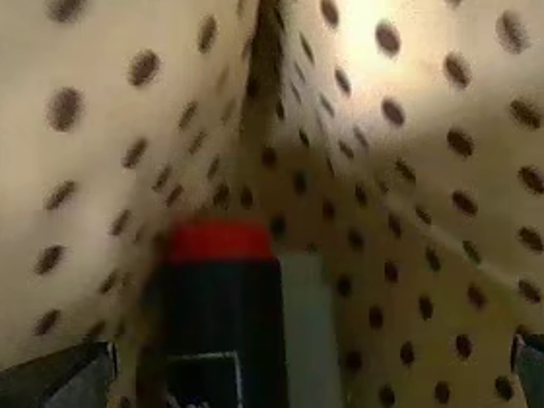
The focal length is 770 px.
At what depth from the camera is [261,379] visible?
121 mm

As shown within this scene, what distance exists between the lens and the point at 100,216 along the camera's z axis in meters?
0.092

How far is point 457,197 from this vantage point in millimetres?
109

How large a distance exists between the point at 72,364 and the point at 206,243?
4.0 cm

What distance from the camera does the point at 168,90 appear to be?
0.096 metres

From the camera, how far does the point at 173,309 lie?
12.2 centimetres

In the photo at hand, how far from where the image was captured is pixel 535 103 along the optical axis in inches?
3.21

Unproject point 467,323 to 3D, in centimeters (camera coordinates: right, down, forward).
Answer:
(3.4, 2.1, 13.2)

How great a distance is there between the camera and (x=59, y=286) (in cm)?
9.0

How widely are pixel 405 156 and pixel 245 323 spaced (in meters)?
0.036

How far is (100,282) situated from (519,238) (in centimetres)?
5.6

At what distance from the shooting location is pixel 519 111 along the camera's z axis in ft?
0.280

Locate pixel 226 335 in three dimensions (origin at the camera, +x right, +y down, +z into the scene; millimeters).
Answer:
(-7, 21, 120)

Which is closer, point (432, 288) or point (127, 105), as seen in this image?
point (127, 105)

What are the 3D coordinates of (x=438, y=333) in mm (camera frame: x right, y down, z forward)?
(30, 23, 135)

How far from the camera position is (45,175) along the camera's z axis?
77 mm

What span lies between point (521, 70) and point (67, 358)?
0.060 meters

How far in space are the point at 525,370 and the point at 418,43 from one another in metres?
0.044

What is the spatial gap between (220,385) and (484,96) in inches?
2.37
